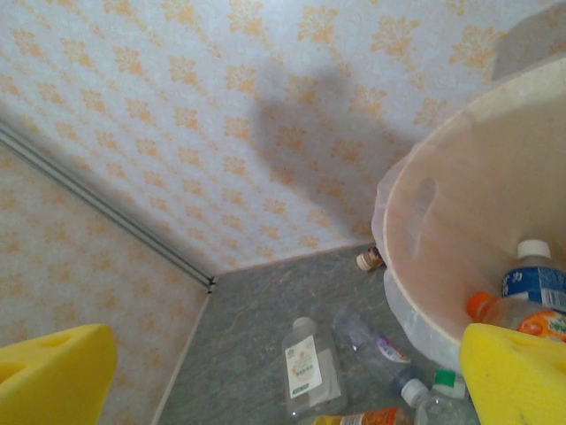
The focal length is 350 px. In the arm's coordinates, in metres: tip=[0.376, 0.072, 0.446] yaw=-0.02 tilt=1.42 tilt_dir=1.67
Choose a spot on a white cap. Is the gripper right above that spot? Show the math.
White cap: pixel (413, 391)
Spot straight below the gripper: below the picture
Error right in the picture ≈ -0.093 m
Error up in the picture ≈ 0.159 m
Picture right, in the arm's axes = (cos(yaw), sin(yaw)) = (cos(-0.02), sin(-0.02)) = (1.000, -0.020)
Picture up, in the arm's axes = (-sin(yaw), cos(yaw)) = (0.020, 1.000)
Move = error right · picture right + error up · picture up = -0.093 · (1.000, -0.020) + 0.159 · (0.020, 1.000) = (-0.090, 0.161) m
Target = tip + move = (0.376, 0.072) + (-0.090, 0.161) = (0.286, 0.233) m
Length of the move = √((-0.090)² + 0.161²) = 0.184 m
Lined up (within 0.02 m)? 0.184 ≥ 0.02, so no
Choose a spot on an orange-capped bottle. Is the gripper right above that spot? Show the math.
Orange-capped bottle: pixel (519, 314)
Spot straight below the gripper: below the picture
Error right in the picture ≈ 0.058 m
Error up in the picture ≈ 0.130 m
Picture right, in the arm's axes = (cos(yaw), sin(yaw)) = (cos(-0.02), sin(-0.02)) = (1.000, -0.020)
Picture up, in the arm's axes = (-sin(yaw), cos(yaw)) = (0.020, 1.000)
Move = error right · picture right + error up · picture up = 0.058 · (1.000, -0.020) + 0.130 · (0.020, 1.000) = (0.061, 0.129) m
Target = tip + move = (0.376, 0.072) + (0.061, 0.129) = (0.437, 0.201) m
Length of the move = √(0.061² + 0.129²) = 0.143 m
Lined up (within 0.02 m)? 0.143 ≥ 0.02, so no
